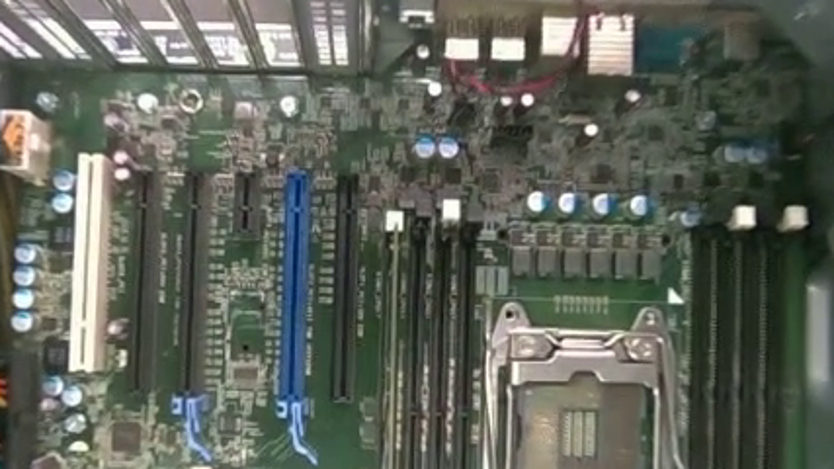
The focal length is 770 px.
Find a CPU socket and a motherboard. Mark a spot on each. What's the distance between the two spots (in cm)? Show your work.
CPU socket: pixel (581, 448), depth ≈ 30.6 cm
Motherboard: pixel (438, 321), depth ≈ 30.9 cm
Gap in the image plane ≈ 7.6 cm
Depth gap = 30.9 − 30.6 = 0.3 cm
Straight-line distance = √(gap in the image plane² + depth gap²) = √(7.6² + 0.3²) = 7.6 cm
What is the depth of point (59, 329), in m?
0.312
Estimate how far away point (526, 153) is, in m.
0.313
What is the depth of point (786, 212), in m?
0.295
